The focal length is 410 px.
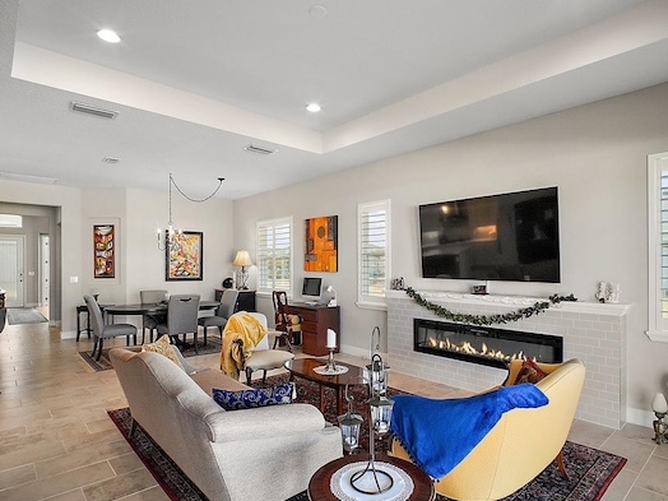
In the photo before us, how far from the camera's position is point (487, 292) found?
14.6 ft

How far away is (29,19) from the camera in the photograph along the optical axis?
3.07 metres

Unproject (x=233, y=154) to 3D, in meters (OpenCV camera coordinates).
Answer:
(-1.32, -1.27, 5.58)

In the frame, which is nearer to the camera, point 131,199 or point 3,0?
point 3,0

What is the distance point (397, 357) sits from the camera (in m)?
5.25

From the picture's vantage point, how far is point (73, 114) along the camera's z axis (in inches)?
164

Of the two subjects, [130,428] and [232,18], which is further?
[130,428]

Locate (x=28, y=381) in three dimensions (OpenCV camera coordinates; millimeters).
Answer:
(-3619, 1562, 5176)

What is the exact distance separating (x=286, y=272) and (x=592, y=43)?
239 inches

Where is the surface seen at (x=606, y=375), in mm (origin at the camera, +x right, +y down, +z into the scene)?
(2360, 1081, 3428)

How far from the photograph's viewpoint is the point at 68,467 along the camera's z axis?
3.02m

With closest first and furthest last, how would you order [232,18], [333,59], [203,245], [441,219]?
[232,18]
[333,59]
[441,219]
[203,245]

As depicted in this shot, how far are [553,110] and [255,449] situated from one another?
390 centimetres

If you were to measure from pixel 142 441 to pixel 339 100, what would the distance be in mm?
3637

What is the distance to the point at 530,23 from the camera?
295 centimetres

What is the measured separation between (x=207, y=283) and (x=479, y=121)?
711 cm

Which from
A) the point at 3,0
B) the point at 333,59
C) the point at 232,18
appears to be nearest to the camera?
the point at 3,0

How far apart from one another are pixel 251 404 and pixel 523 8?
309cm

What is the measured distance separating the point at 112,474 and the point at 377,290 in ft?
12.5

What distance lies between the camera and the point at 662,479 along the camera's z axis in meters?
2.56

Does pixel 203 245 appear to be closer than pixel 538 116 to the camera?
No

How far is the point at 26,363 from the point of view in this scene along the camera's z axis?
6061mm

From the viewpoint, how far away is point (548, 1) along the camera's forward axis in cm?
270
